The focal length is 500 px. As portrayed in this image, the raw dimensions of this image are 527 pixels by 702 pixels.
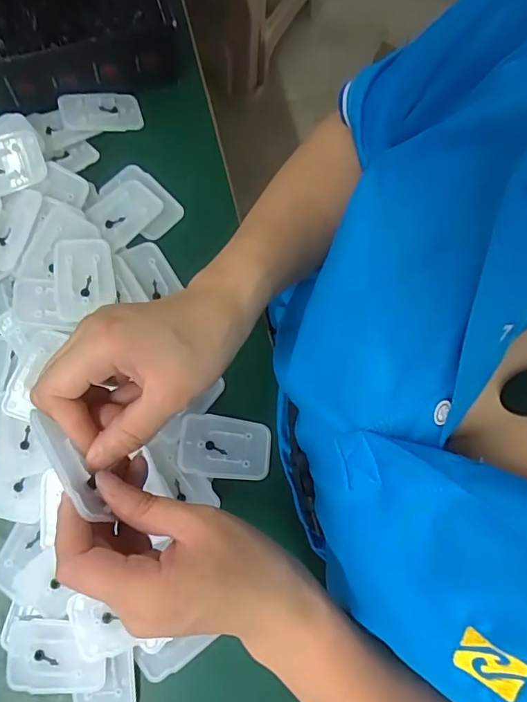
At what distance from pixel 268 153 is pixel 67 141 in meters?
1.040

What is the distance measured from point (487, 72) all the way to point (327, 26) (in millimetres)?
1333

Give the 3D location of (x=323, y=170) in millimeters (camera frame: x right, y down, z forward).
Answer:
(37, -117, 336)

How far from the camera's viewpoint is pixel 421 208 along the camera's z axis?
8.79 inches

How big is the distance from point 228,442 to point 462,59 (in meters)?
0.262

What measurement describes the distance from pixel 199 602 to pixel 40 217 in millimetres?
315

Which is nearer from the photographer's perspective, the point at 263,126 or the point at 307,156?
the point at 307,156

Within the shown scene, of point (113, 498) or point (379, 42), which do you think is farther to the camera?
point (379, 42)

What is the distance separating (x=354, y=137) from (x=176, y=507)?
260 mm

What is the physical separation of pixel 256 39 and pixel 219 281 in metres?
1.187

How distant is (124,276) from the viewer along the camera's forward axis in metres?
0.392

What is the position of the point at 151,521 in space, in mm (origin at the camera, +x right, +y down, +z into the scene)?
(-54, 82, 228)

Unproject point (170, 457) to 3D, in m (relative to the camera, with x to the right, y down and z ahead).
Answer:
(-0.070, 0.079, 0.356)

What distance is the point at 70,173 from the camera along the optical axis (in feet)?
1.319

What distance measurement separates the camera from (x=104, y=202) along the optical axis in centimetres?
41.1

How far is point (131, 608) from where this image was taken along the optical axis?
7.80 inches

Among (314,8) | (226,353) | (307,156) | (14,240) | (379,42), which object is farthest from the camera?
(379,42)

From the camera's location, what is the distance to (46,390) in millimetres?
225

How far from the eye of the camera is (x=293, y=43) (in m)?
1.311

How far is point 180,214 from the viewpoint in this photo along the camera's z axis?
424mm

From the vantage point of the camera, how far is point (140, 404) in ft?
0.788

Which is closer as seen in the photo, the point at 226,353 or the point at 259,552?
the point at 259,552

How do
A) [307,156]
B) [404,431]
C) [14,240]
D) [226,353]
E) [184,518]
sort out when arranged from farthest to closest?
[14,240], [307,156], [226,353], [184,518], [404,431]
